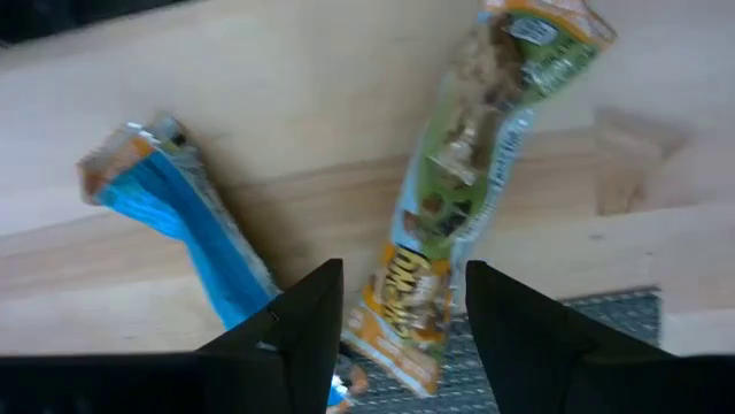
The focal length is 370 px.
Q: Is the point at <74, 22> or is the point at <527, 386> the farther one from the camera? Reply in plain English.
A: The point at <74, 22>.
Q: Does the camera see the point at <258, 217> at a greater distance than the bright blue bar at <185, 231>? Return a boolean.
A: true
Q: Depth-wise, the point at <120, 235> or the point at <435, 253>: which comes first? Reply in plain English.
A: The closer one is the point at <435, 253>.
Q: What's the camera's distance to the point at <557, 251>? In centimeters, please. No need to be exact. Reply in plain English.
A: It's 14 cm away.
